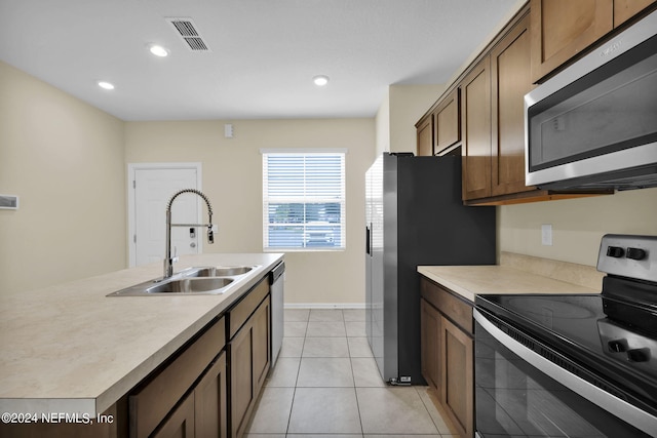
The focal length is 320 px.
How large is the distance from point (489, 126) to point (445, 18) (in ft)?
3.49

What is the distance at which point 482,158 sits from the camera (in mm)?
1938

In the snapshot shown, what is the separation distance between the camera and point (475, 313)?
4.58 ft

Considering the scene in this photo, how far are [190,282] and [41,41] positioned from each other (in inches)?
96.2

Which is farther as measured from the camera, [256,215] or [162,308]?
[256,215]

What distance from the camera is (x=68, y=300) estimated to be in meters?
1.29

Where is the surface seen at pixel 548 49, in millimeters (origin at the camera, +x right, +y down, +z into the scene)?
(907, -698, 1310)

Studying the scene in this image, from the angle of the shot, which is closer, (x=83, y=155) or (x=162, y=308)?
(x=162, y=308)

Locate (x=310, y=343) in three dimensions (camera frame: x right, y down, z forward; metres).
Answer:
(-0.18, 1.25, 3.20)

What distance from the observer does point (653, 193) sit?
1.24 m

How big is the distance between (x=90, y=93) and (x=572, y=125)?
14.8ft

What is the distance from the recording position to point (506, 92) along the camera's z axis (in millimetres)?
1676

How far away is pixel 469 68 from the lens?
2.08 meters

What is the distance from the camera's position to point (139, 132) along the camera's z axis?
4.58 meters

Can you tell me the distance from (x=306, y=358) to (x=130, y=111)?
383cm

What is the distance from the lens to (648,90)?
84cm

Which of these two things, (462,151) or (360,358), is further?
(360,358)

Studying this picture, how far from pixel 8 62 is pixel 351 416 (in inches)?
164

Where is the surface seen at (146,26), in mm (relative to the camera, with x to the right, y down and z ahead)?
(-1374, -1455, 2396)

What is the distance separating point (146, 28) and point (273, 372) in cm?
286

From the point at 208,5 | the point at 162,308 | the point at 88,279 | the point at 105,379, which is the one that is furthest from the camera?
the point at 208,5

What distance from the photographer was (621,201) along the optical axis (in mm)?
1373

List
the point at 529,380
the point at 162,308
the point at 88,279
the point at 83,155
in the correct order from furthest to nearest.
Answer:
1. the point at 83,155
2. the point at 88,279
3. the point at 162,308
4. the point at 529,380
